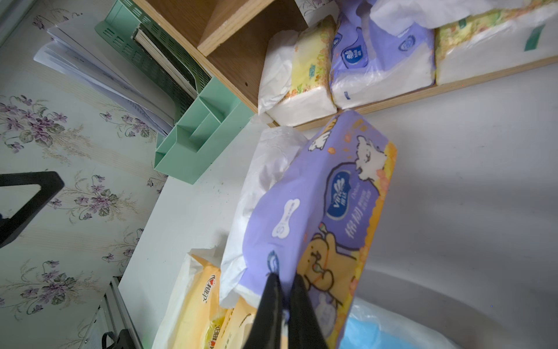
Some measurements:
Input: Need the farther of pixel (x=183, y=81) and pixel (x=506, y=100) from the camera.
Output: pixel (x=183, y=81)
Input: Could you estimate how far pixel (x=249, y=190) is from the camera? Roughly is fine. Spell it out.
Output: fourteen centimetres
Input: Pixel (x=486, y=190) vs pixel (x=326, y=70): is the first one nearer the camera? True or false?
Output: true
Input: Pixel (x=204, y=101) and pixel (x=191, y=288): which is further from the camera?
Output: pixel (x=204, y=101)
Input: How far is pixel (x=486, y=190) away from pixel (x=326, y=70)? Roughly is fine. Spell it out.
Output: eighteen centimetres
